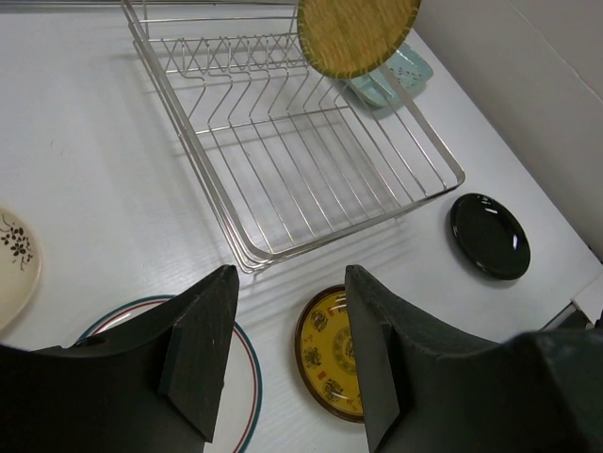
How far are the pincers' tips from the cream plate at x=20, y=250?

It measures 0.336 meters.

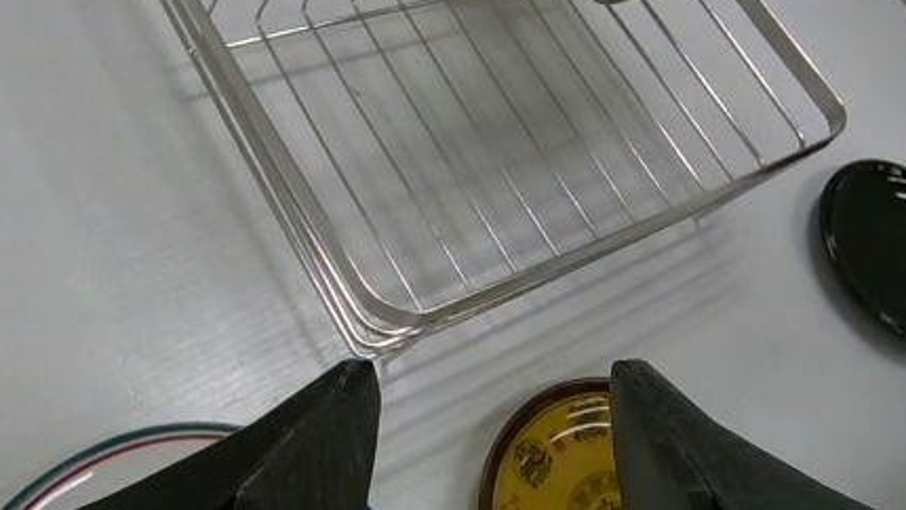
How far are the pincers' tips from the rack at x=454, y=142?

It measures 0.365 meters.

